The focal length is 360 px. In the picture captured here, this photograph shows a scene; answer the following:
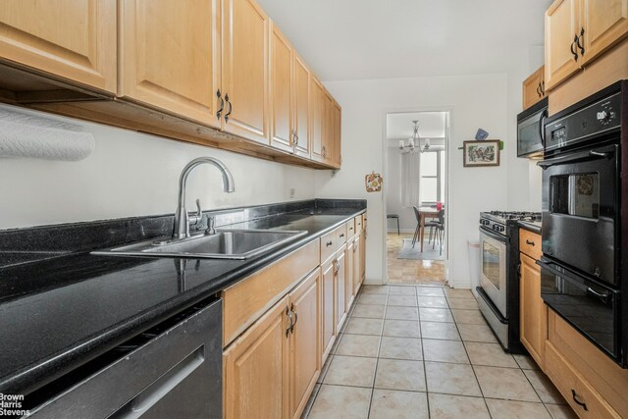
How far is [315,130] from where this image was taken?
3006 mm

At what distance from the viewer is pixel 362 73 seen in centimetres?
391

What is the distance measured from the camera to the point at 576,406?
62.8 inches

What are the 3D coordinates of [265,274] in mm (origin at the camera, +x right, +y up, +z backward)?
(-157, -209, -1174)

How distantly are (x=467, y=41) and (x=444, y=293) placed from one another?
2.42 meters

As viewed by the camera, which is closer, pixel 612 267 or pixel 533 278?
pixel 612 267

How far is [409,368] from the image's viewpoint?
2.21 meters

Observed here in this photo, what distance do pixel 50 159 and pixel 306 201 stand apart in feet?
10.0

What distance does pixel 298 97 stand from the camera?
2527mm

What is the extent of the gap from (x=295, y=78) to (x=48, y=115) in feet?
5.36

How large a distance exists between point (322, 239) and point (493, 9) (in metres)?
2.05

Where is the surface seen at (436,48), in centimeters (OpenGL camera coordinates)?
(109, 143, -323)

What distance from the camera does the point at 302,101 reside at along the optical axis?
8.62 ft

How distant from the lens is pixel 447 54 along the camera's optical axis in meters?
3.37

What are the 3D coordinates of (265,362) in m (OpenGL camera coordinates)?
(-0.16, -0.49, -1.17)

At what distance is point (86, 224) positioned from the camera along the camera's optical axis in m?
1.20

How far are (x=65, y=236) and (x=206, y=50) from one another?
2.57 ft

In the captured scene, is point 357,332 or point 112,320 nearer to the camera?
point 112,320

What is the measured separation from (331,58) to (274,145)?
184 centimetres

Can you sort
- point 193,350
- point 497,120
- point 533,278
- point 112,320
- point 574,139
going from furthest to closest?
point 497,120 > point 533,278 > point 574,139 > point 193,350 > point 112,320

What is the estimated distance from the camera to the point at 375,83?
4148mm

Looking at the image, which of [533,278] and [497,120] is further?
[497,120]

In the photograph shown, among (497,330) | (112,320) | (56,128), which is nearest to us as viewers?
(112,320)
